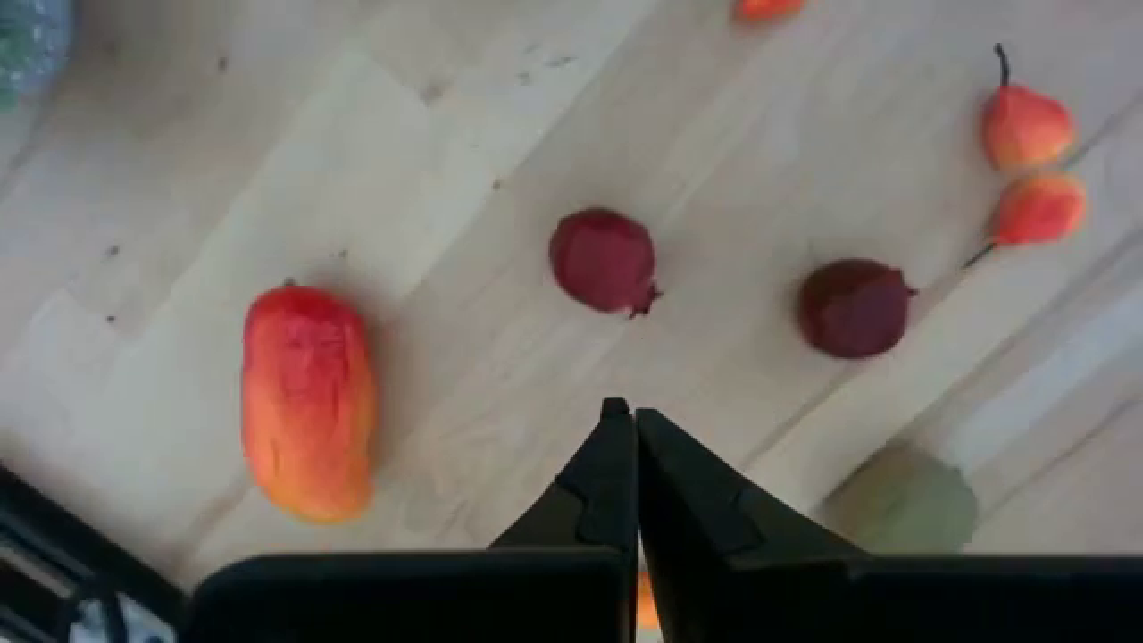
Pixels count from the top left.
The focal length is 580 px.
Which object has the smaller footprint in reality, the dark red fruit at (606, 259) or the orange-red mango?
A) the dark red fruit
B) the orange-red mango
A)
For the orange-red mango to reach the dark red fruit at (606, 259), which vertical direction in the image does it need to move?
A) up
B) down
A)
right or left: where does the orange-red mango have to go to get to the dark red fruit at (606, 259)?
A) right
B) left
A)
